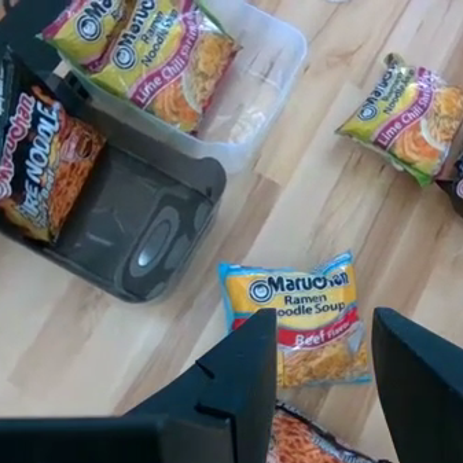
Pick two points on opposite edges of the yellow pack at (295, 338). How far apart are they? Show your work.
Real size ≈ 10.1 cm
Endpoints: (289, 270), (300, 385)
Apparent size = √((300 - 289)² + (385 - 270)²) = 116 px
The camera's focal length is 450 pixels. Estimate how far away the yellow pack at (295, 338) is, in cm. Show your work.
Depth = focal length · real size / apparent size = 450 · 10.1 / 116 = 39.2 cm
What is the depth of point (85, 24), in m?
0.370
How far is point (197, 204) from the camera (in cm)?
44.4
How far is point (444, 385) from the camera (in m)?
0.068
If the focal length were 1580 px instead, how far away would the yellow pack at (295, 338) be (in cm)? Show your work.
Depth = focal length · real size / apparent size = 1580 · 10.1 / 116 = 137.6 cm
